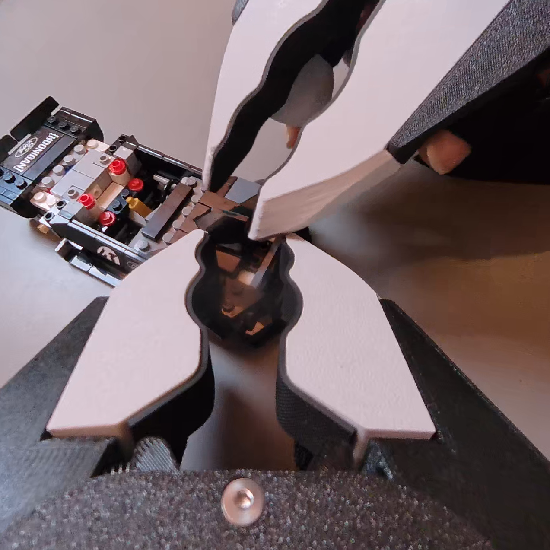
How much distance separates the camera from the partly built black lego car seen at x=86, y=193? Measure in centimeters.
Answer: 16cm
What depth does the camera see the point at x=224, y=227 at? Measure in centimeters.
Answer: 14cm
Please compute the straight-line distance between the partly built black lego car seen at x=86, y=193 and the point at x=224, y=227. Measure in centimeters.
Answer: 8cm
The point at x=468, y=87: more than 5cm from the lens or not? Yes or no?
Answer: yes
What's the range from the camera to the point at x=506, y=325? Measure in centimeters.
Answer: 17cm
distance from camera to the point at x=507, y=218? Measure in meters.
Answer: 0.19m
